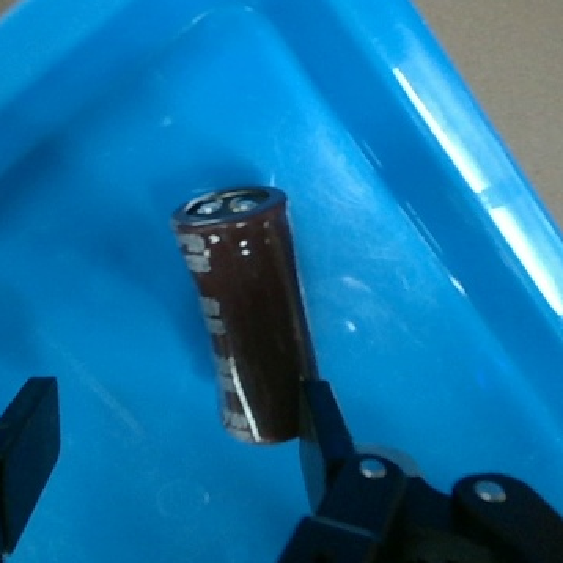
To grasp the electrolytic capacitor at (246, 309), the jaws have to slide right.
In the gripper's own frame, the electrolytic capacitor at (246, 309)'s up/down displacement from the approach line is 3.8 centimeters up.
